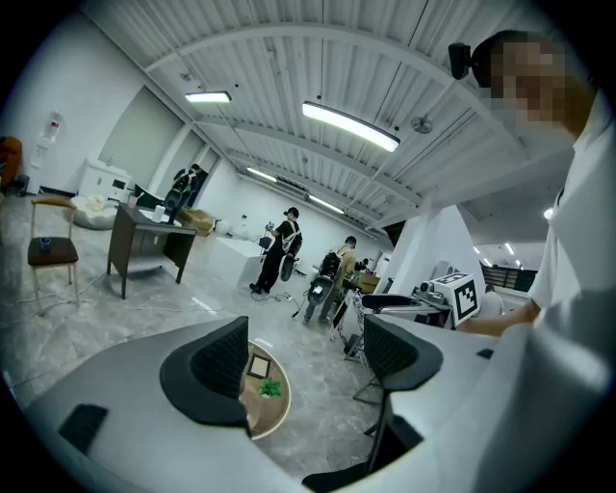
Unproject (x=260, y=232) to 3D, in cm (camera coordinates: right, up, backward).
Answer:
(-164.9, 48.5, -480.9)

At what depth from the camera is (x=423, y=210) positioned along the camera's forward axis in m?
2.07

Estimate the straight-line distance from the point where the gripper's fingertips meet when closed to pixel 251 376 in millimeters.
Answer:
807

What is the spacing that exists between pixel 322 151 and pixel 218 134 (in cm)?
338.6

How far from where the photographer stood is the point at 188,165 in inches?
134.82

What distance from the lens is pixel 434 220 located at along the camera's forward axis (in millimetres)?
1857

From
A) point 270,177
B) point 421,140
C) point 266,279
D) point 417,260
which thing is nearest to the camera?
point 421,140

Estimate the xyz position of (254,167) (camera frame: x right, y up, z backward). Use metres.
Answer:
(-1.846, 2.718, -4.443)

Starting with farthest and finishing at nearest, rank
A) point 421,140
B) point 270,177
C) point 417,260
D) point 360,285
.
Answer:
point 270,177 > point 360,285 > point 417,260 > point 421,140

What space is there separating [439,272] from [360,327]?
6.922ft

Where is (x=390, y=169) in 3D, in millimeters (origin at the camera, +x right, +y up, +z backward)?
(1399, 1324, -2154)

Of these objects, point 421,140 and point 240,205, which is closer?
point 421,140

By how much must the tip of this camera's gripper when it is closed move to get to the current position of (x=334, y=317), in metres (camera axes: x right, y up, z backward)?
(0.458, -1.234, -2.381)

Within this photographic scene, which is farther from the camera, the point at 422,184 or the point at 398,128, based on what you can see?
the point at 422,184

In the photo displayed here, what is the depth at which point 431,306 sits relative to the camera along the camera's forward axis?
17.5 cm

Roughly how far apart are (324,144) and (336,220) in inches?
110.87

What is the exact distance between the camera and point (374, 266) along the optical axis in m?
4.90

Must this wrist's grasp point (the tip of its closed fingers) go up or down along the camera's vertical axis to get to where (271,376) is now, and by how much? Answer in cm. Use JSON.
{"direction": "down", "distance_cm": 65.5}

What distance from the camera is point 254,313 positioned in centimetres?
183.8

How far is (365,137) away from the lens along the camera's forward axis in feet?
4.62

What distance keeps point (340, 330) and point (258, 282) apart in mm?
1558

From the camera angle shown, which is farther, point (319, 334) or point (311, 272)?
point (311, 272)

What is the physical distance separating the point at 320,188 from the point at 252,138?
2263 mm

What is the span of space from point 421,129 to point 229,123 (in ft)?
11.60

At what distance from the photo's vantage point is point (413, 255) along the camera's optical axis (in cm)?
187.4

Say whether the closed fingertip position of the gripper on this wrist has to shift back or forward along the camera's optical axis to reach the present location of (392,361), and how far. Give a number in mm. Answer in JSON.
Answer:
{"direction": "back", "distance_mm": 55}

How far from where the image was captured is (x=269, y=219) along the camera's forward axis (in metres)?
4.79
